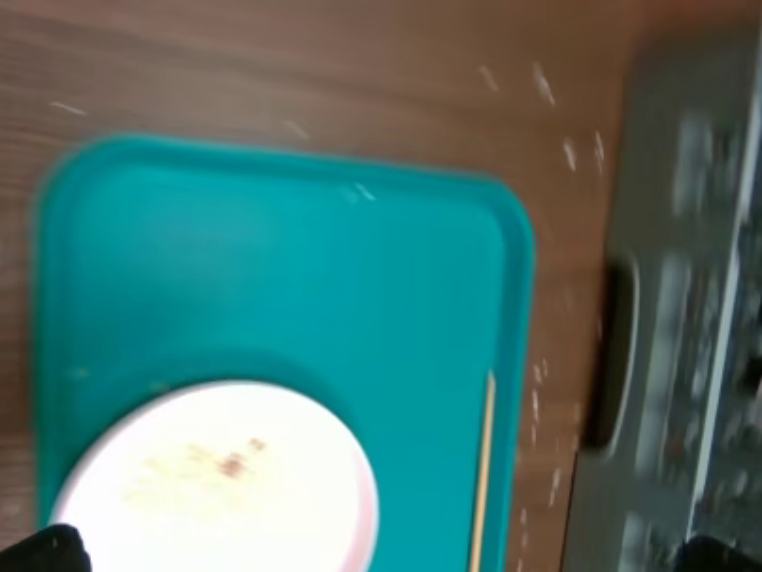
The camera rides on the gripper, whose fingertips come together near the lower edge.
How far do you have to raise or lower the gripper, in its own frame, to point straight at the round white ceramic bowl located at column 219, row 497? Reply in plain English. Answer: Go 17.1 centimetres down.
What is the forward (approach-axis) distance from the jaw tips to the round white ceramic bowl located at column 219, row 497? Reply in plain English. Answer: About 21.5 centimetres, forward only.
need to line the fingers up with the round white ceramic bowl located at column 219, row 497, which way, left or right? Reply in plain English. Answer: That's left.
